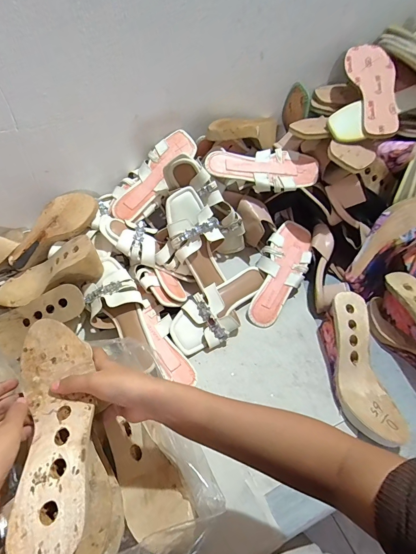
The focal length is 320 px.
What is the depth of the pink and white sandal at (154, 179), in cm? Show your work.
Opposite edges: (189, 135), (114, 217)
Physical size ≈ 24.2 cm
Size in pixels = sqrt((189 - 114)^2 + (217 - 135)^2) = 111 px
Depth = focal length * physical size / size in pixels = 320 * 24.2 / 111 = 69.8 cm
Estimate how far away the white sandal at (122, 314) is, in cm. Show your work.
Opposite edges: (110, 254), (146, 371)
Physical size ≈ 22.7 cm
Size in pixels = sqrt((146 - 110)^2 + (371 - 254)^2) = 122 px
Depth = focal length * physical size / size in pixels = 320 * 22.7 / 122 = 59.5 cm
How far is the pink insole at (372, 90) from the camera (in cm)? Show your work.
Opposite edges: (362, 45), (391, 136)
Physical size ≈ 19.3 cm
Size in pixels = sqrt((391 - 362)^2 + (136 - 45)^2) = 96 px
Depth = focal length * physical size / size in pixels = 320 * 19.3 / 96 = 64.3 cm
